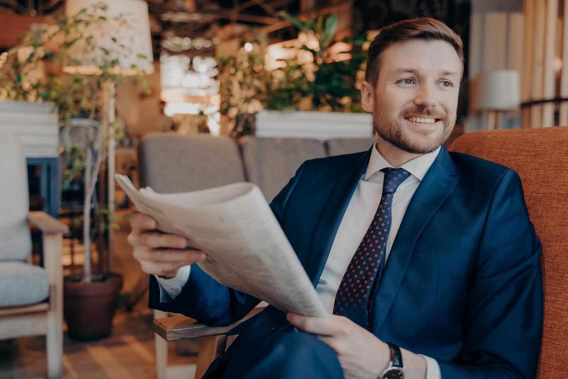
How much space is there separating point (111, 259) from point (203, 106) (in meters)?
1.15

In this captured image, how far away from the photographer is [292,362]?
2.88ft

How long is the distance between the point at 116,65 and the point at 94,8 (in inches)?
12.4

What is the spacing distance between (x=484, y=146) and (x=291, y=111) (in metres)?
1.69

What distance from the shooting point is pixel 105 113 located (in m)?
3.22

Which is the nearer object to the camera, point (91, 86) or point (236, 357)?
point (236, 357)

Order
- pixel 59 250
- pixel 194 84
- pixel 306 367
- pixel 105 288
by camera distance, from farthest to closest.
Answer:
pixel 194 84 > pixel 105 288 > pixel 59 250 > pixel 306 367

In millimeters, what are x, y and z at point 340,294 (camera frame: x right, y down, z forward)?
(131, 242, 1239)

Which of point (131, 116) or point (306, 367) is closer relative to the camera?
point (306, 367)

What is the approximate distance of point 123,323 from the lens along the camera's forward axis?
3309 millimetres

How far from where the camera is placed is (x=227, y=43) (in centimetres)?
1076

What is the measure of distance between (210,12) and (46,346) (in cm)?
808

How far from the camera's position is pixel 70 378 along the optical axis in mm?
2471

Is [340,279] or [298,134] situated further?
[298,134]

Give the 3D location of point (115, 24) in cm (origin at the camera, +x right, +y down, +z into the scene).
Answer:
(-93, -90, 297)

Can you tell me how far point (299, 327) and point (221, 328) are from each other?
16.6 inches

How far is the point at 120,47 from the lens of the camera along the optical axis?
2986 mm

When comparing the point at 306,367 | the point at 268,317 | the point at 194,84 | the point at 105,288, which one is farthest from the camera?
the point at 194,84

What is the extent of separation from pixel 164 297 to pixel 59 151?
6.98 feet

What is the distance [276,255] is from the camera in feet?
2.56

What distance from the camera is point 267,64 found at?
140 inches

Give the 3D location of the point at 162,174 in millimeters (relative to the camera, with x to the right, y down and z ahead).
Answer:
(-549, -65, 2441)

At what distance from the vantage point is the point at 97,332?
9.77 ft
